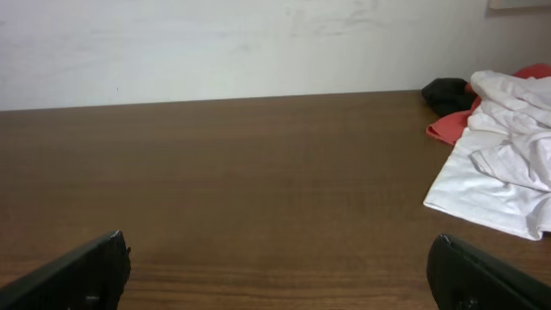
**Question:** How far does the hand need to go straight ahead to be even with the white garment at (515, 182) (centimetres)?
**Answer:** Around 22.3 centimeters

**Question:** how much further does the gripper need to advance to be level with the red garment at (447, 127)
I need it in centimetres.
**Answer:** Around 35.1 centimeters

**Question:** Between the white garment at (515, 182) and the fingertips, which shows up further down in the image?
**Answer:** The fingertips

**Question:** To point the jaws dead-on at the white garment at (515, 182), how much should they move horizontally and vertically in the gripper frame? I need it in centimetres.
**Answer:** 25.7 centimeters right / 12.5 centimeters down

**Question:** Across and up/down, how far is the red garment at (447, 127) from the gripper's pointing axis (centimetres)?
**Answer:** 24.0 centimeters right / 11.7 centimeters down

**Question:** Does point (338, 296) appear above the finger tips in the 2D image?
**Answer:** No

